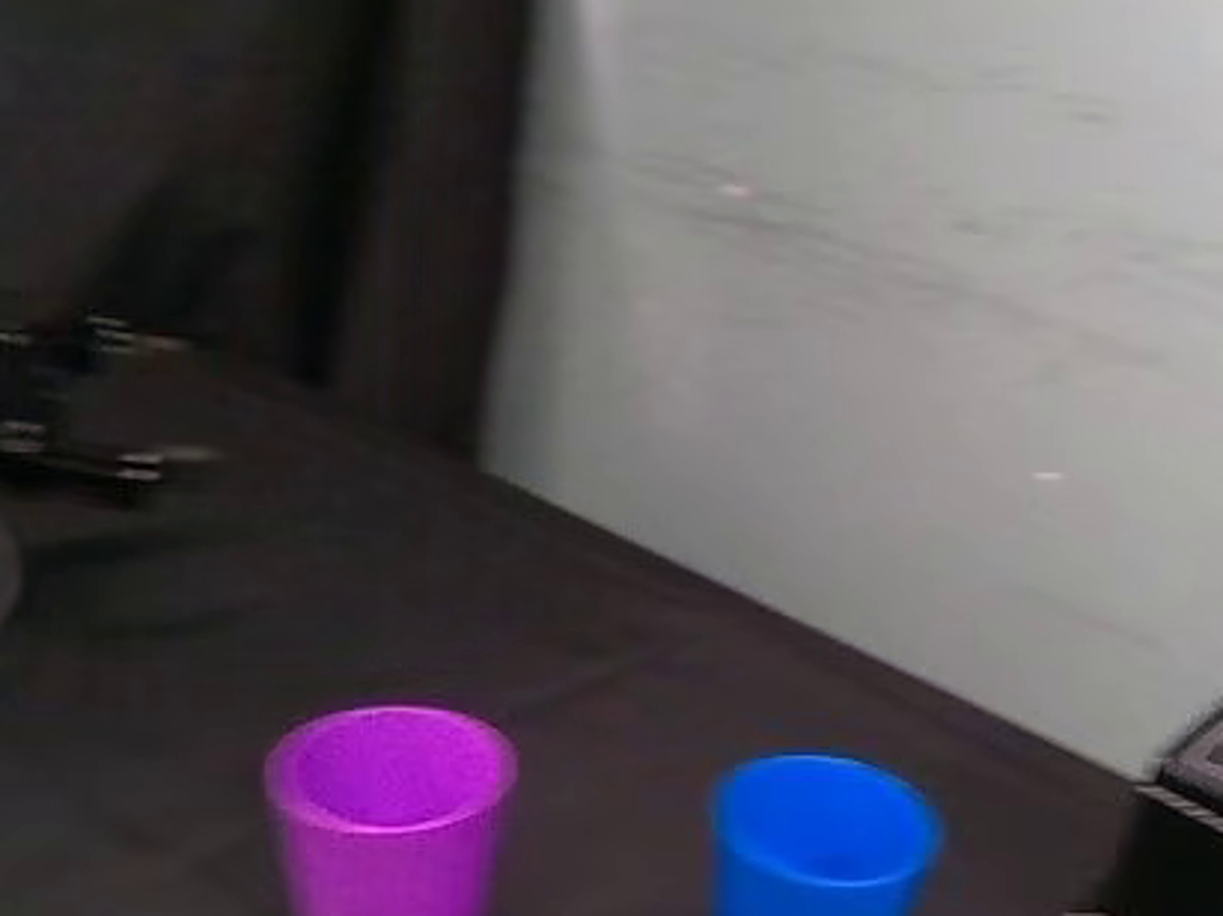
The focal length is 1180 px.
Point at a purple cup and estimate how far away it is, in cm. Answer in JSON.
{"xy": [388, 792], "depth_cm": 37.0}
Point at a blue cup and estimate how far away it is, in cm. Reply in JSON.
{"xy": [825, 837], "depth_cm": 37.9}
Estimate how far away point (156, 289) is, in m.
0.891
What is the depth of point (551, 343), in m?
1.105
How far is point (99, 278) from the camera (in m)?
0.864
